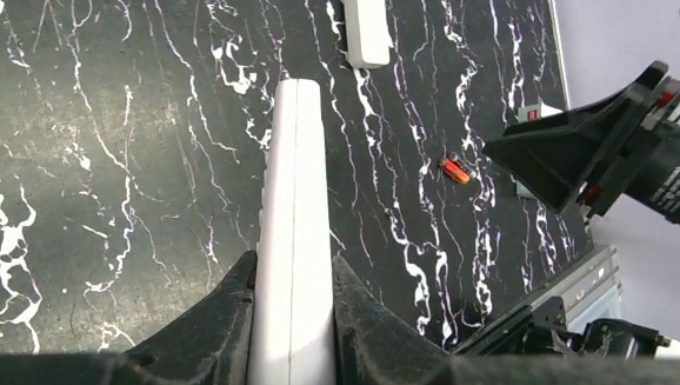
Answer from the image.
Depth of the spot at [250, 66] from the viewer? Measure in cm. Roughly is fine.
40cm.
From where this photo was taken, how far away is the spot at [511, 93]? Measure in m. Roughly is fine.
Roughly 0.66m.
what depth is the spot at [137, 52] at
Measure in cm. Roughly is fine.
Depth: 34cm.
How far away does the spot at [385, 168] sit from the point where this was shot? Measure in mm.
About 500mm from the camera.
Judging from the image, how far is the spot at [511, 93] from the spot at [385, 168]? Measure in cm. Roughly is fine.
Straight line: 25cm.
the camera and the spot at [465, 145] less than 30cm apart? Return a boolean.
false
